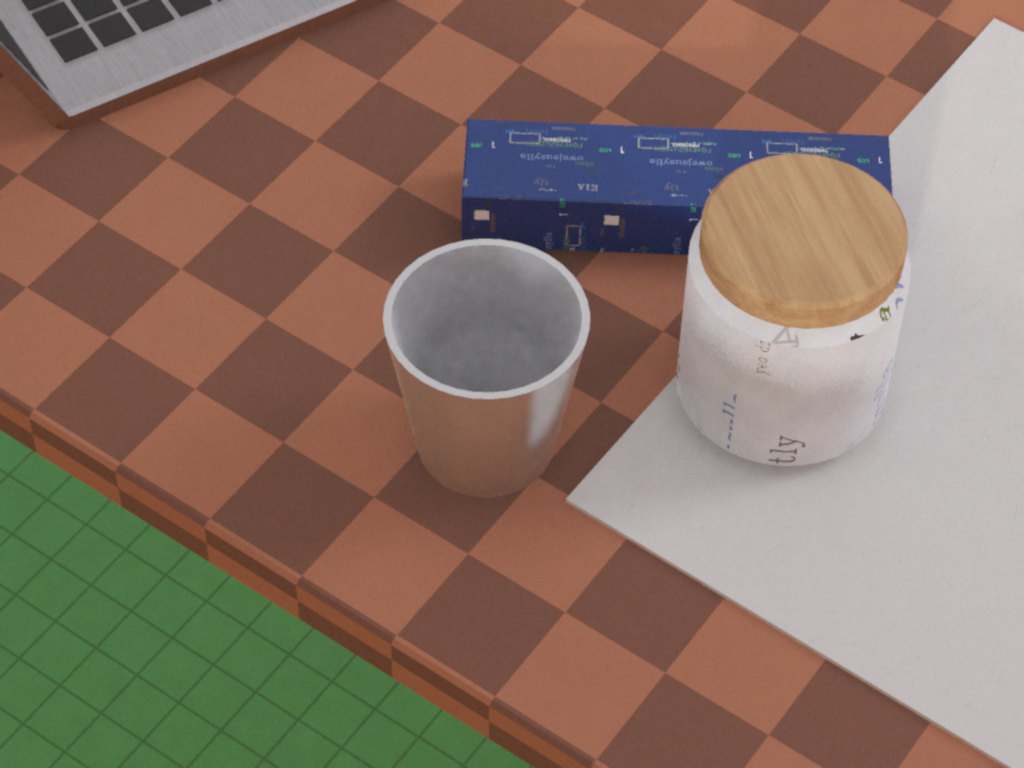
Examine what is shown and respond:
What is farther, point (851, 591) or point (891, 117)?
point (891, 117)

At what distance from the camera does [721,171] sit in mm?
1072

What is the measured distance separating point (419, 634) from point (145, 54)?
321 millimetres

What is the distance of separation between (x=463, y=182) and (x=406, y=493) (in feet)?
0.459

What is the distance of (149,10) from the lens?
1.156m

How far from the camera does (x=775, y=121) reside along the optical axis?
1.137 metres

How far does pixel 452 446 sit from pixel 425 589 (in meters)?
0.056

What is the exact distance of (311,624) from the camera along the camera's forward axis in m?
1.002

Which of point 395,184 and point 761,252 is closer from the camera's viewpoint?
point 761,252

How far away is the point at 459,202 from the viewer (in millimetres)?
1105

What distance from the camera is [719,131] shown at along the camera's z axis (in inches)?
42.74

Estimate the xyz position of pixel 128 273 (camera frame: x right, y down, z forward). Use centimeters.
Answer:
(-16.1, -4.6, 107.8)

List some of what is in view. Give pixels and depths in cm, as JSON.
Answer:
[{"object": "box", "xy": [620, 179], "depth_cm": 106.8}]

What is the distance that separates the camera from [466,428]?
0.962 m

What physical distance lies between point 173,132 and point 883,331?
1.126ft

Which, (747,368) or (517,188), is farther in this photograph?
(517,188)

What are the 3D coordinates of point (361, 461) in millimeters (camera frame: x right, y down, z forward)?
(-60, 31, 1020)

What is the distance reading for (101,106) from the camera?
44.32 inches
